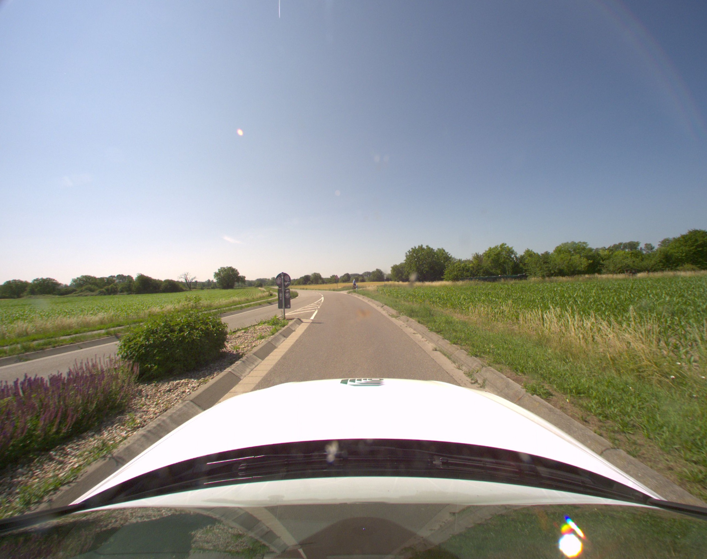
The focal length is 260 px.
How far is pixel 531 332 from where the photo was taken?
6.47 metres

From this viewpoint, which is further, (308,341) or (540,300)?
(540,300)

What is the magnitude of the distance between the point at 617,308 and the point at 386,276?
130 feet

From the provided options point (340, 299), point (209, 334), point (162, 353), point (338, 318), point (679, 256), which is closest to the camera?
point (162, 353)

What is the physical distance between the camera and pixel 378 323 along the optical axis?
927cm

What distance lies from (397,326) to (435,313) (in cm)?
214

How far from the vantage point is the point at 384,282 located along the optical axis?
5111 centimetres

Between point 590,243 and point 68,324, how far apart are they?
81.2m

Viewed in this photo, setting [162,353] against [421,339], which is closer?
[162,353]

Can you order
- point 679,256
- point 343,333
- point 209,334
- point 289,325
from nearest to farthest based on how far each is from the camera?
point 209,334 → point 343,333 → point 289,325 → point 679,256

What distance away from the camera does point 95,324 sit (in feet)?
39.8

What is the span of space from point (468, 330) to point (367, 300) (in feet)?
42.4

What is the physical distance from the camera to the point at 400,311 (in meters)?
11.3

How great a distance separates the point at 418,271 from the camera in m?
69.7

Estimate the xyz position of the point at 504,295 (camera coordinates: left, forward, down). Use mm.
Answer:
(-9924, 17954, 1195)

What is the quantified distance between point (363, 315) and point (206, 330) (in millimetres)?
7237

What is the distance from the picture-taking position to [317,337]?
712cm

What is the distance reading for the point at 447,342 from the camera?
5.74 m

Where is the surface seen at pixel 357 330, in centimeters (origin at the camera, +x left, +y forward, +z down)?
(2, 806, 157)

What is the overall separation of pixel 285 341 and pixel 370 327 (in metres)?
2.81

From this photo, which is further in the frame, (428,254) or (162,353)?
(428,254)

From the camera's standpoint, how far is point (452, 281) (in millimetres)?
48852

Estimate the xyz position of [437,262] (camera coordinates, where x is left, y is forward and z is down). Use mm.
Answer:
(-20367, 68399, -3809)
